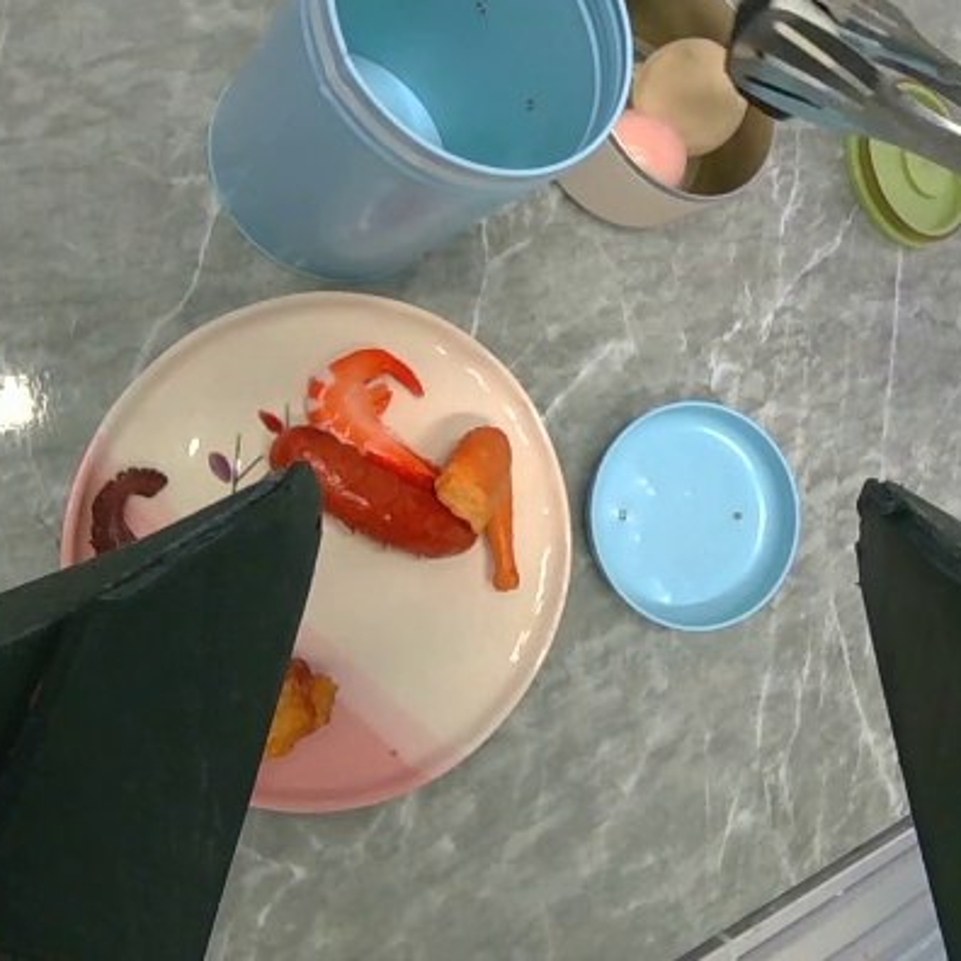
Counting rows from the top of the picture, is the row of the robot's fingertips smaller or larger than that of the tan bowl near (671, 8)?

The row number is larger for the robot's fingertips.

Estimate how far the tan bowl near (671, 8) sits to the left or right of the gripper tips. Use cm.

For the tan bowl near (671, 8): 2.6 cm right.

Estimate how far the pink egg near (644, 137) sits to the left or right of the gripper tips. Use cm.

For the pink egg near (644, 137): 1.2 cm right.

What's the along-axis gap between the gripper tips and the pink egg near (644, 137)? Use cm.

Close to 30.7 cm.

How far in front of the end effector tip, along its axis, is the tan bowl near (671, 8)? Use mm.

374 mm more.

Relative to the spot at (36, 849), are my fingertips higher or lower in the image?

The fingertips are higher in the image.

